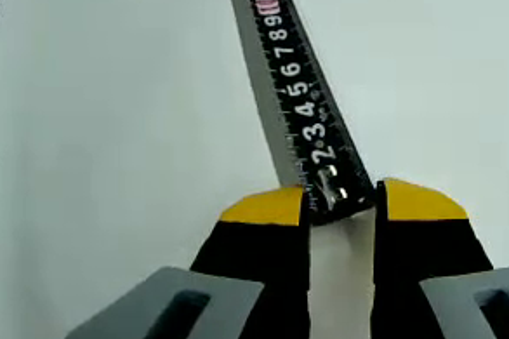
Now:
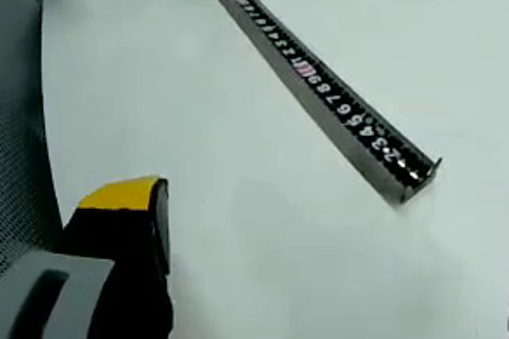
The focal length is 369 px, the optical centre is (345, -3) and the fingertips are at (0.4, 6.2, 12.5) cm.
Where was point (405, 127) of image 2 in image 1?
[358, 123]
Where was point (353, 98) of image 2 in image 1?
[308, 57]
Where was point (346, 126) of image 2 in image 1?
[281, 93]
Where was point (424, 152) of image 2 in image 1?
[365, 166]
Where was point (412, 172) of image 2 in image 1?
[342, 189]
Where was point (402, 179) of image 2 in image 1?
[322, 195]
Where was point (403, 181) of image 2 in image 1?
[324, 198]
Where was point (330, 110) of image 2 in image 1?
[271, 66]
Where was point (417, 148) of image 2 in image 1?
[359, 157]
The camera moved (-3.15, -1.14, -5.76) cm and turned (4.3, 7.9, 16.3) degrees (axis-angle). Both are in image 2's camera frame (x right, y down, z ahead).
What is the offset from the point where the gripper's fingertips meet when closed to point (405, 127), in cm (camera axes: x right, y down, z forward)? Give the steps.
Same point in image 1: (358, 123)
Lens distortion: small
Without the rotation = (358, 123) rotated by (-4.3, -7.9, -16.3) degrees = (347, 152)
Shift in x = 347 - 405 = -58 px
Pixels from centre = 347 - 345 = 2 px
Depth = (focal length * move right - pixels from centre * move ahead) / shift = (369 * (-3.15) - 2 * (-5.76)) / (-58) = (-1162.35 - (-11.52)) / (-58) = -1150.83 / (-58) = 19.8 cm
Right of the camera ≈ 3.4 cm
Down from the camera ≈ 7.4 cm
From the fingertips = (right, down, depth) - fingertips = (3.4, 7.4, 19.8) - (0.4, 6.2, 12.5) = (3.0, 1.2, 7.3) cm
Between the fingers? no
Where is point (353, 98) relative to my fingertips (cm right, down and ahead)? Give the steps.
Same point in image 1: (308, 57)
Lens distortion: small
Without the rotation = (308, 57) rotated by (-4.3, -7.9, -16.3) degrees = (278, 103)
Shift in x = 278 - 353 = -75 px
Pixels from centre = 278 - 345 = -67 px
Depth = (focal length * move right - pixels from centre * move ahead) / shift = (369 * (-3.15) - (-67) * (-5.76)) / (-75) = (-1162.35 - 385.92) / (-75) = -1548.27 / (-75) = 20.6 cm
Right of the camera = (x - centre x) * depth / focal length = (353 - 345) * 20.6 / 369 = 0.4 cm
Down from the camera = (y - centre y) * depth / focal length = (98 - (-3)) * 20.6 / 369 = 5.6 cm
From the fingertips = (right, down, depth) - fingertips = (0.4, 5.6, 20.6) - (0.4, 6.2, 12.5) = (0.0, -0.6, 8.1) cm
Between the fingers? no
